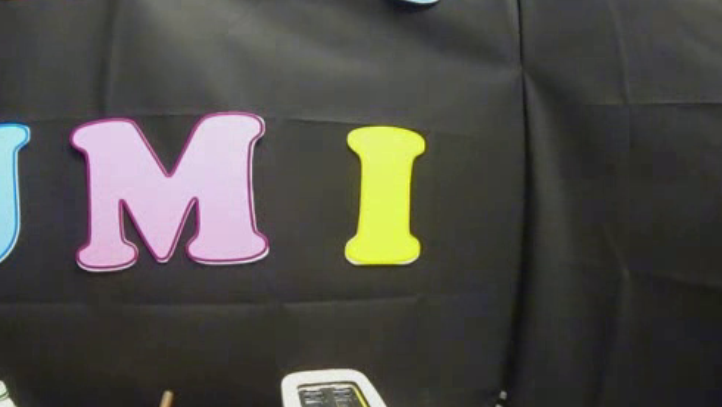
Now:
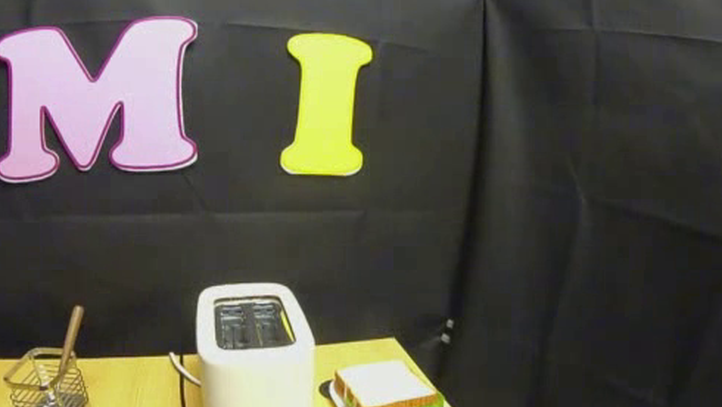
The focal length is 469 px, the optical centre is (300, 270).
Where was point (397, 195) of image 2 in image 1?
[452, 279]
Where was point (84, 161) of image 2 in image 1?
[162, 253]
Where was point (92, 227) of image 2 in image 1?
[172, 315]
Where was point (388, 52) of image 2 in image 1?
[438, 141]
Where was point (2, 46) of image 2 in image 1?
[78, 136]
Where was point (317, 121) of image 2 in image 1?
[377, 213]
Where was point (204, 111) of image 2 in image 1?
[272, 205]
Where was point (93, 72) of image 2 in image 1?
[168, 167]
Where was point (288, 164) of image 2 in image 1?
[352, 255]
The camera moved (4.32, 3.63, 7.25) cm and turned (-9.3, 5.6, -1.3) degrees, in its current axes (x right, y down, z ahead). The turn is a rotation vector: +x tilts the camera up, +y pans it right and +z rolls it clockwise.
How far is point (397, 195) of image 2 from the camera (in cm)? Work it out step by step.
Match in image 1: (452, 279)
Lens distortion: too large to triangulate
Depth by eye ≈ 97.8 cm
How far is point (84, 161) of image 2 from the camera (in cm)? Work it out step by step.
Match in image 1: (162, 253)
Lens distortion: too large to triangulate
Depth by eye ≈ 77.0 cm
